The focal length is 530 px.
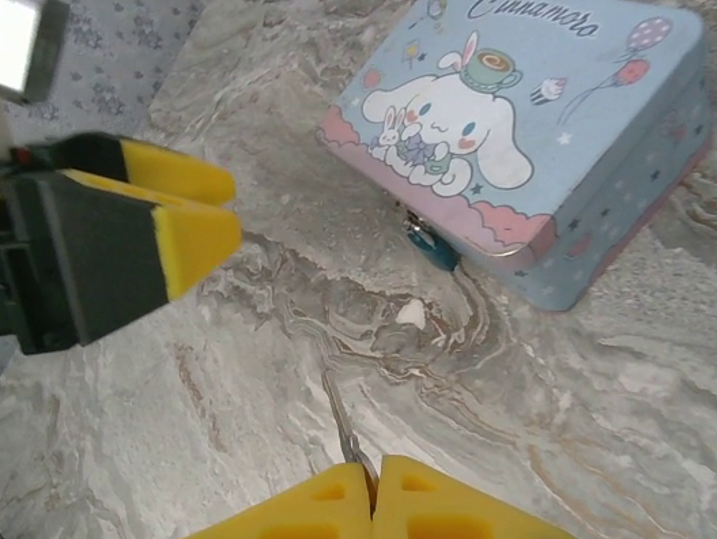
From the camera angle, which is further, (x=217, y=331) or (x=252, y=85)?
(x=252, y=85)

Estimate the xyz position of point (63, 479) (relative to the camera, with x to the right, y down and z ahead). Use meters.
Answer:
(-0.261, 0.186, 0.462)

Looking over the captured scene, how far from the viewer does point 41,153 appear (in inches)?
9.11

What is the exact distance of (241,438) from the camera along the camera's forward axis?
0.359m

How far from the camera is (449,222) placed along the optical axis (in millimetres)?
241

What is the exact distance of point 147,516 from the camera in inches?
14.96

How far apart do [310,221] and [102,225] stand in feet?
0.807

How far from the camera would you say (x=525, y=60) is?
0.842 feet

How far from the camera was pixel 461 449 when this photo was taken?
0.881 feet

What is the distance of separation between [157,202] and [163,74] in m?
0.702

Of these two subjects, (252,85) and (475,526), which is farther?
(252,85)

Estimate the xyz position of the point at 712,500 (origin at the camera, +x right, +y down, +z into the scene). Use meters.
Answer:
(0.139, 0.090, 0.201)

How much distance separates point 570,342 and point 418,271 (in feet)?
0.350

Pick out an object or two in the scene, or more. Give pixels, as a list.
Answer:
- thin silver key (343, 425)

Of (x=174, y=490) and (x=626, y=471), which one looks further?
(x=174, y=490)

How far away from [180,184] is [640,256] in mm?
243

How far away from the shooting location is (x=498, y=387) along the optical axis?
0.272 m

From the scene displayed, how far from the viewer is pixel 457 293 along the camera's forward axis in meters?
0.311
